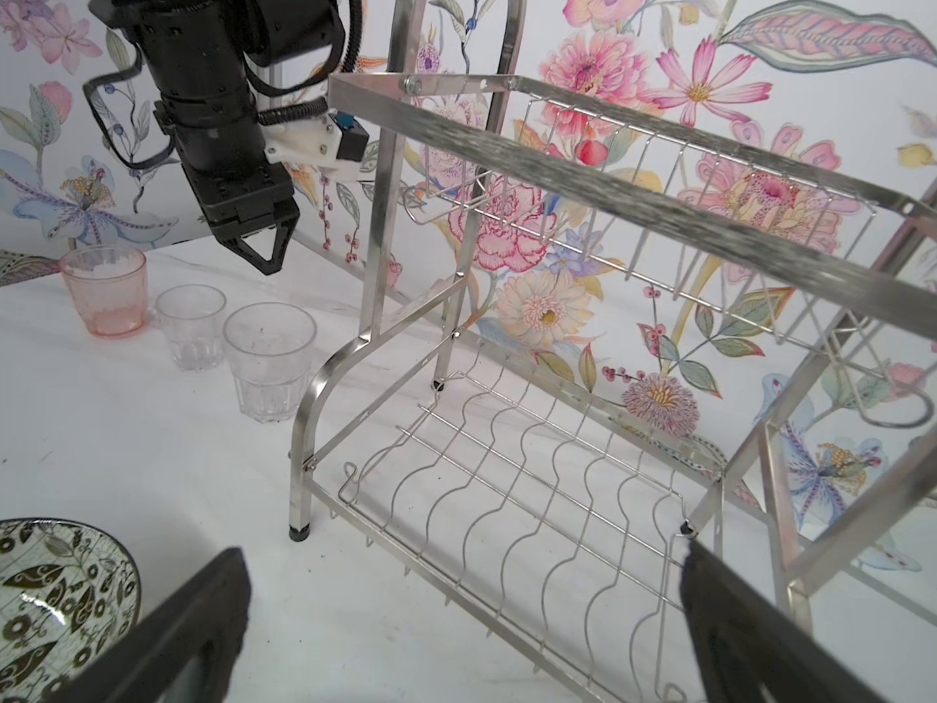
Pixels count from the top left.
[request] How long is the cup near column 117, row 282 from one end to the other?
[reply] Somewhere around 98 millimetres.
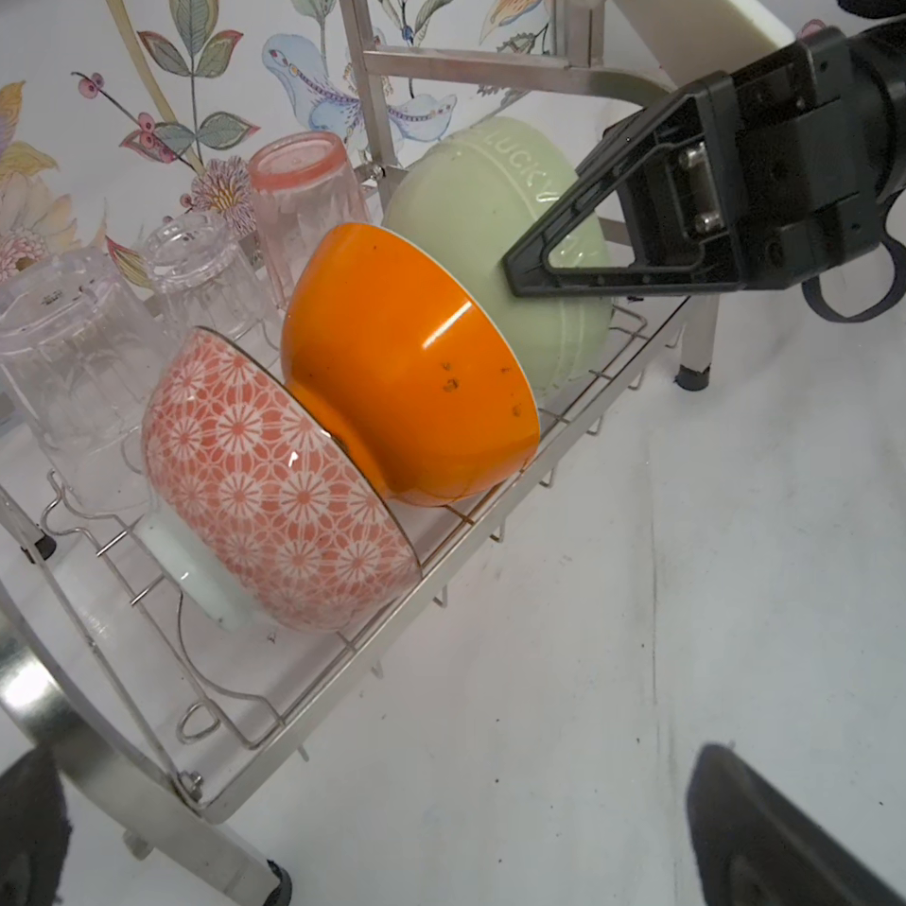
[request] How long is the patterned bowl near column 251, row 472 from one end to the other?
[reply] Somewhere around 98 millimetres.
